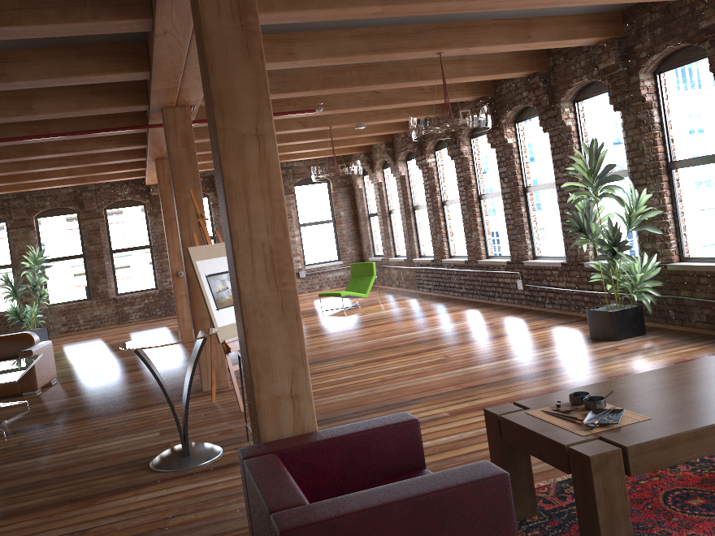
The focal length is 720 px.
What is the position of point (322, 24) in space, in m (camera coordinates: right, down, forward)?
(-0.31, -2.20, 6.40)

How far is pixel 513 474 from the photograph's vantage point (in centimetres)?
358

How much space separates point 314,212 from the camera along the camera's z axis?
17743 mm

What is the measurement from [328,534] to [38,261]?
46.8 ft

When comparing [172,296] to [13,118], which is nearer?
[13,118]

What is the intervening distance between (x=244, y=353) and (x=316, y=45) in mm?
3877

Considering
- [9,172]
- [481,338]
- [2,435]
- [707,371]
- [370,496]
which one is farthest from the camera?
[9,172]

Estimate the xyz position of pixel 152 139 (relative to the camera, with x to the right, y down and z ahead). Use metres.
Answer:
(-2.78, -1.74, 9.63)

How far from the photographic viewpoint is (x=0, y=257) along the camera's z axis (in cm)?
1573

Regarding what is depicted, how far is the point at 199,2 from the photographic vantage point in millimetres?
3392

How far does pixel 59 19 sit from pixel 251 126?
6.58ft

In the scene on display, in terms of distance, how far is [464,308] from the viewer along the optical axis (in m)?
11.4

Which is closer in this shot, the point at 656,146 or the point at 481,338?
the point at 656,146

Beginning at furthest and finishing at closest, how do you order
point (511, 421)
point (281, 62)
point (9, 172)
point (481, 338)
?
point (9, 172) → point (481, 338) → point (281, 62) → point (511, 421)

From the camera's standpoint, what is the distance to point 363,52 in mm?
6685

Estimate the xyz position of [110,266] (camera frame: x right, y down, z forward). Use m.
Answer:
(-5.60, -0.03, 16.28)

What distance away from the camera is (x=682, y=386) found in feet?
11.8

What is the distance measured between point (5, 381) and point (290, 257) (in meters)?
4.53

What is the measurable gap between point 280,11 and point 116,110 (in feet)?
10.9

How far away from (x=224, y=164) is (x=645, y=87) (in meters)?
5.60

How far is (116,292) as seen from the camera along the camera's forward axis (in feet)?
53.8

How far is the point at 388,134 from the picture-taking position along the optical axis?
14.5m
